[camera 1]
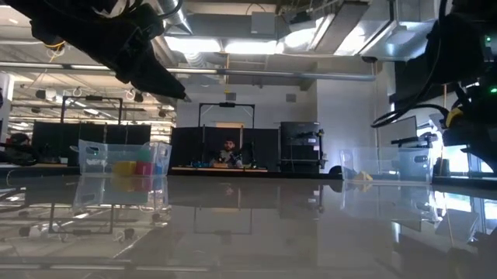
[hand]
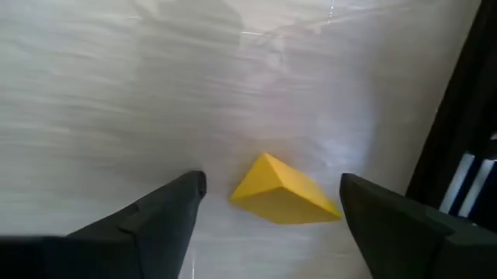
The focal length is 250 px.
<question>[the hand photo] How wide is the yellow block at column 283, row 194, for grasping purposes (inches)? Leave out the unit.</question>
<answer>1.0</answer>
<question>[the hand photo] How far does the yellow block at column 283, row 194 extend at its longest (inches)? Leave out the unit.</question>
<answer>1.6</answer>
